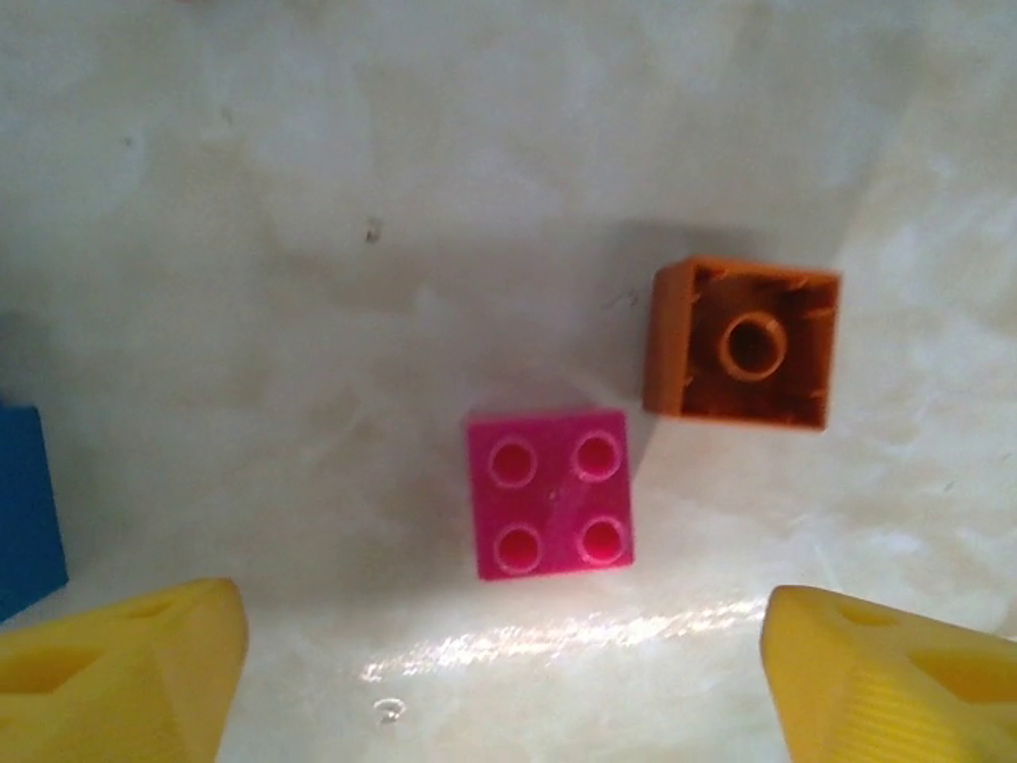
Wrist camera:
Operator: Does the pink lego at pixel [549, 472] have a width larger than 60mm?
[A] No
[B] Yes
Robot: [A] No
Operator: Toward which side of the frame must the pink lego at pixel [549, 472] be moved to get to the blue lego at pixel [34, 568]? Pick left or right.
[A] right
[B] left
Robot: [B] left
